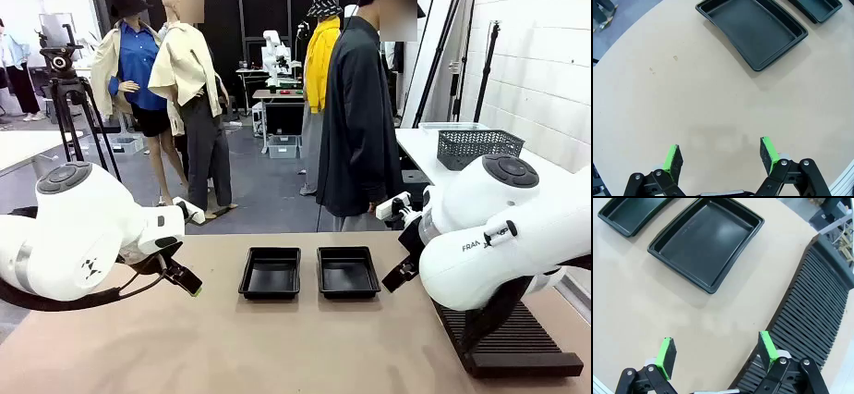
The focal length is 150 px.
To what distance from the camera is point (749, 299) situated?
10.57 inches

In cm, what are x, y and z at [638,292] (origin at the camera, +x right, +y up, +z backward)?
(-15.2, 1.2, -23.2)

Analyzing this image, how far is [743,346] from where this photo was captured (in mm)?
256

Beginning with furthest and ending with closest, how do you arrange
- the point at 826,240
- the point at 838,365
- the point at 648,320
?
the point at 838,365
the point at 826,240
the point at 648,320

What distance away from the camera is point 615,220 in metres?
0.232

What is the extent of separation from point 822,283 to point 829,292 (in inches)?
1.30

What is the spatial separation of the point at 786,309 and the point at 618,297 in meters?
0.313

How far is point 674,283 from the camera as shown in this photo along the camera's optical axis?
247mm

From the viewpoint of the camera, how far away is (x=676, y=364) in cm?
23.0

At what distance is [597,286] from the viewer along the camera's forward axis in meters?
0.215

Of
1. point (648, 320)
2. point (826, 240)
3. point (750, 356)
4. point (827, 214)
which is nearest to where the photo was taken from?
point (648, 320)

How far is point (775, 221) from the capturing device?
30.7 cm

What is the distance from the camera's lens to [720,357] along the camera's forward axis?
0.245 meters

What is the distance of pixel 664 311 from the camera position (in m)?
0.238

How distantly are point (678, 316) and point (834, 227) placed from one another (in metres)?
1.694

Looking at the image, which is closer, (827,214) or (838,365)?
(838,365)

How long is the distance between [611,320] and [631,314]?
0.047 metres

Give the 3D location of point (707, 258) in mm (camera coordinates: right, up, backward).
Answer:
(-31, 74, -260)

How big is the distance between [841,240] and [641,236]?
2.127m

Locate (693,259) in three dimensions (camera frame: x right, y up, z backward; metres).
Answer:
(-0.054, 0.070, -0.255)

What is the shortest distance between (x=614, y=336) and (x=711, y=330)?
18.5 cm

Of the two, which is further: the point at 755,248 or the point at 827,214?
the point at 827,214
